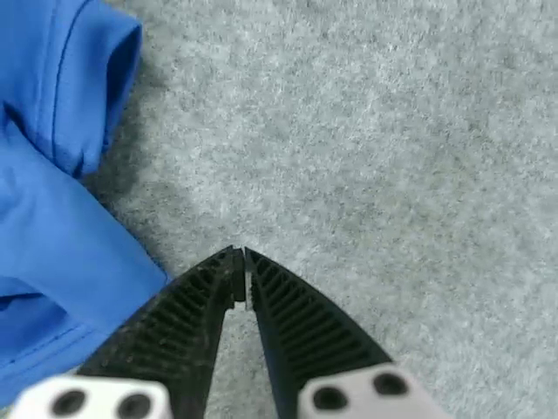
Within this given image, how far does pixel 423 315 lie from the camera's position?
207mm

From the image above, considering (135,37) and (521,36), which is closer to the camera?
(135,37)

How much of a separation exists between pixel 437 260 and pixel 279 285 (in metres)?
0.121

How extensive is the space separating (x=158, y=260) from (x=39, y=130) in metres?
0.068

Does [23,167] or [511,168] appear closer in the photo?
[23,167]

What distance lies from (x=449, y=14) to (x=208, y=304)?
16.6 centimetres

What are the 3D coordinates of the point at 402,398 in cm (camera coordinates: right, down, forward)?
(2.4, 3.6, 7.4)

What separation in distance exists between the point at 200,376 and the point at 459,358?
7.27 inches

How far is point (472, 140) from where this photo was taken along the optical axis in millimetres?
196

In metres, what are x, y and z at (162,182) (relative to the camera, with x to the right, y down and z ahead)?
(-0.047, -0.009, 0.168)

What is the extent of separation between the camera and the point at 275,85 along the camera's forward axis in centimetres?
16.8

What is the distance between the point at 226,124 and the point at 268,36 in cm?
4.0

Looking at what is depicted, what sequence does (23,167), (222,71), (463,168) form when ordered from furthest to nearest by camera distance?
(463,168)
(222,71)
(23,167)

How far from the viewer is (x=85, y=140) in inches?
5.72

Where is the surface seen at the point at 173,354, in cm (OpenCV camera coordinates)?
(-2.2, 3.3, 8.6)

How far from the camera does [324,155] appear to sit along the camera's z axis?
0.181 metres

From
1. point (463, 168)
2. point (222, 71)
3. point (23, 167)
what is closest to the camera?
point (23, 167)

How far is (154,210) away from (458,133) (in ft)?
0.484

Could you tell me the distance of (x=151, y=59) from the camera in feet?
0.519

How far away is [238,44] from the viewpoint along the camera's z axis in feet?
0.534

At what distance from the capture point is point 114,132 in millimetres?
159

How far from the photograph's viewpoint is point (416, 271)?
20.2cm

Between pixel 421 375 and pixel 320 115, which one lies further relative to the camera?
pixel 421 375
